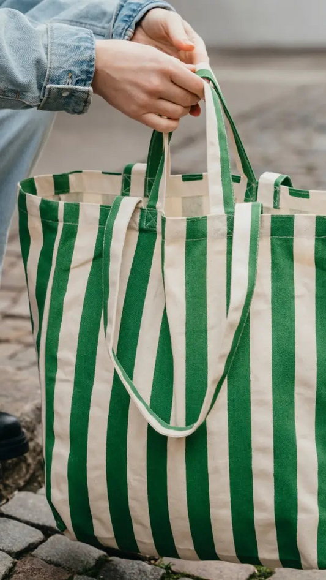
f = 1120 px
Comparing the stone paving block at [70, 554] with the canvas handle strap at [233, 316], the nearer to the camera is the canvas handle strap.
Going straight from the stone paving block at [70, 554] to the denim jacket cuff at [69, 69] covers 0.6 metres.
